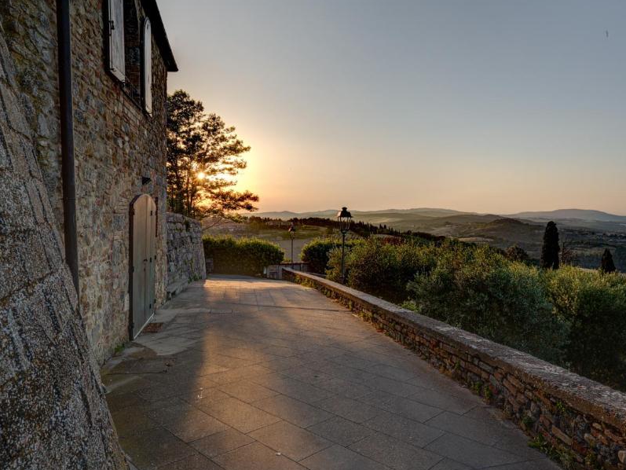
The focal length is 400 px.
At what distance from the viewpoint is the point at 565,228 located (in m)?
36.8

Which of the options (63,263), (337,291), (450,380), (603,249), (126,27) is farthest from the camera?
(603,249)

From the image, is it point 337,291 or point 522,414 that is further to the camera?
point 337,291

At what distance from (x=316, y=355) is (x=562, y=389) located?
285cm

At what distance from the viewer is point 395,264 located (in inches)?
383

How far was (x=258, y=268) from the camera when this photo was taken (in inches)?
721

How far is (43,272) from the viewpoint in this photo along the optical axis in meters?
1.55

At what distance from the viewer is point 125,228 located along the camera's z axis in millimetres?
5429

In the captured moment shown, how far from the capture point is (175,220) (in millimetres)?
11038

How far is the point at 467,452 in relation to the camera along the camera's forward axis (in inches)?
112

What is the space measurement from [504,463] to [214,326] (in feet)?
15.0

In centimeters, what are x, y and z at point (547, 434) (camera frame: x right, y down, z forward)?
(181, 153, 293)

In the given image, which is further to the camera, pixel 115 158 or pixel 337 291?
pixel 337 291

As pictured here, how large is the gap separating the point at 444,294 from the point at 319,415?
416 cm

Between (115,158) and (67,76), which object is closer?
(67,76)

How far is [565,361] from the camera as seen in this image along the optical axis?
298 inches

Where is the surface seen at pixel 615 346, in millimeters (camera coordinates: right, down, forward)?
(6104, 2260, 7634)

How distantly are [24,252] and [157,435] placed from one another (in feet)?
7.02

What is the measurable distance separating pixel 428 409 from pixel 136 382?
2.85m

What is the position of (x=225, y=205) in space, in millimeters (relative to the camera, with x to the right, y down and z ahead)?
(-5159, -1732, 24088)

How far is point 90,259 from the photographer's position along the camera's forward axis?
4229mm

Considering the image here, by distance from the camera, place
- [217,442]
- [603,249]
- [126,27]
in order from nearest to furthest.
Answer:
[217,442] < [126,27] < [603,249]

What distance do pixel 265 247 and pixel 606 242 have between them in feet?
98.7
